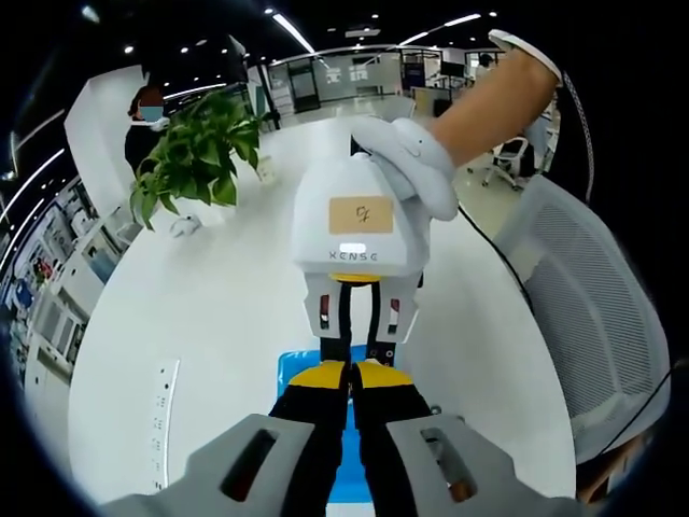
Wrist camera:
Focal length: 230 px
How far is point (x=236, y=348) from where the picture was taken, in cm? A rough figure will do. 29 centimeters.
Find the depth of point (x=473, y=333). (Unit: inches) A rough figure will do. 10 inches.
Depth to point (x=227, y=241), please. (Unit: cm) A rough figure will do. 49 centimeters.
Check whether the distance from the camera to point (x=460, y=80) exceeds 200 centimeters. Yep.
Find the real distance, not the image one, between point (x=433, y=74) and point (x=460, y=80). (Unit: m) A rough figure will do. 0.67 meters.
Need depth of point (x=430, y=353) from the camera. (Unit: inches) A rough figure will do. 10 inches.
